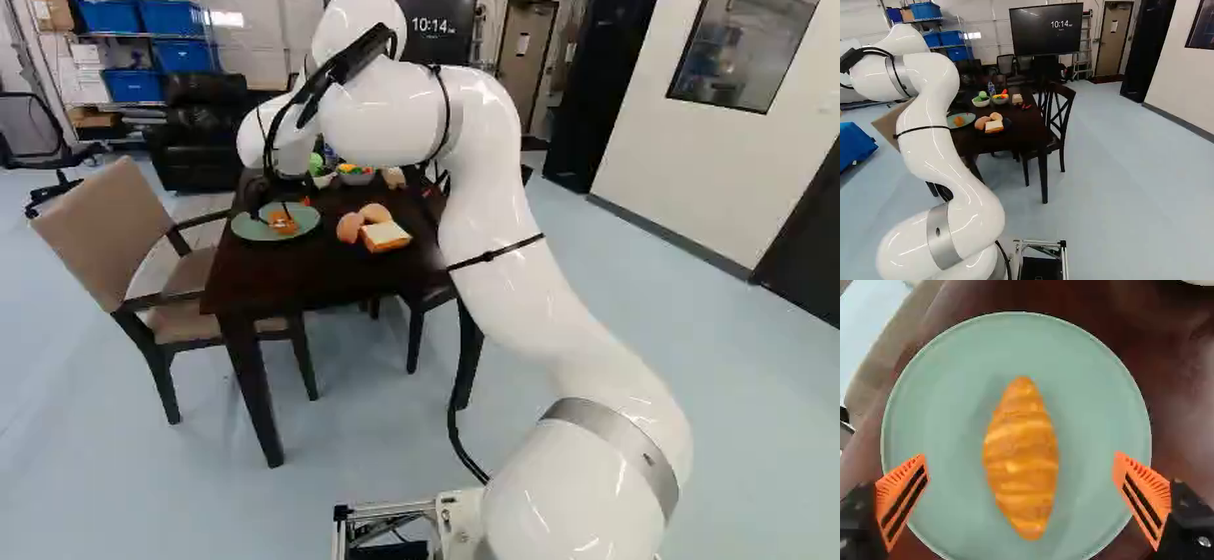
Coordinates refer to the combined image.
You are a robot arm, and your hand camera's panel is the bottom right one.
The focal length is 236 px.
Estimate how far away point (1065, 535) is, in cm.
21.1
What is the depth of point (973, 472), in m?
0.225
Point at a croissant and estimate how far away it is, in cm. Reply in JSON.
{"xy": [1021, 457], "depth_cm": 19.1}
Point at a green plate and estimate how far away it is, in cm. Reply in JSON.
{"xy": [1095, 383], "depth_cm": 25.1}
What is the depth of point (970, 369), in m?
0.254
